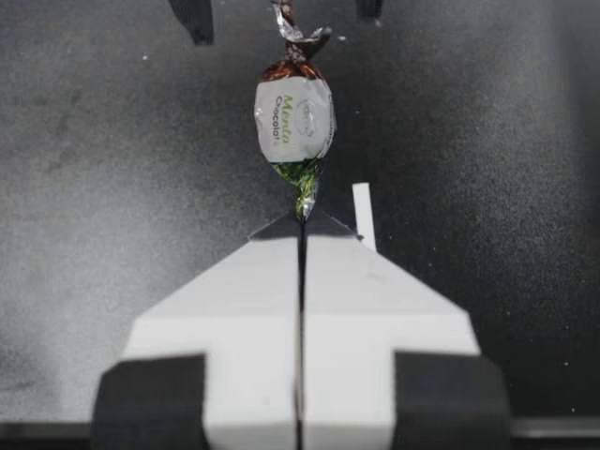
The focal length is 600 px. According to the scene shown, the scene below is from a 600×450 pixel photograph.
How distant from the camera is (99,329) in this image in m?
0.338

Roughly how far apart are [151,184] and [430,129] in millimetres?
170

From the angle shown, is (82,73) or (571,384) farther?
(82,73)

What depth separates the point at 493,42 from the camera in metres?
0.363

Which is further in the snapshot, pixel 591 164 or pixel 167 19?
pixel 167 19

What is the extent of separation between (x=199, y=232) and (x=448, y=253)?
0.142 metres

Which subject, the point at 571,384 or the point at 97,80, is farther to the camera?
the point at 97,80

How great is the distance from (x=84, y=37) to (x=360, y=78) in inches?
7.49

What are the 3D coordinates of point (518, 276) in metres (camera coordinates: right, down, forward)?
(0.118, 0.023, 0.318)

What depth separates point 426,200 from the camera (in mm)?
337

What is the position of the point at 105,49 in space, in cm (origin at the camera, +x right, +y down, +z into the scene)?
(-12.8, -12.4, 39.9)

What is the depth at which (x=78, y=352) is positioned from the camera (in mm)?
336

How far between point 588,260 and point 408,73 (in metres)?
0.149

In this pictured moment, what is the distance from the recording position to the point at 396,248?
33.0 cm

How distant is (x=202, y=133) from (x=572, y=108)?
0.219 meters

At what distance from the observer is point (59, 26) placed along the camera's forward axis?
1.343 feet

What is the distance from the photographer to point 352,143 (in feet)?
1.161

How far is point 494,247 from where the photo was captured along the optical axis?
0.324m

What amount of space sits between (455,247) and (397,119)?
0.084 meters

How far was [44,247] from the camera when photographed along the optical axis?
1.177ft

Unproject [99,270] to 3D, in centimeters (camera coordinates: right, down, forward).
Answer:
(-11.6, 2.2, 34.9)
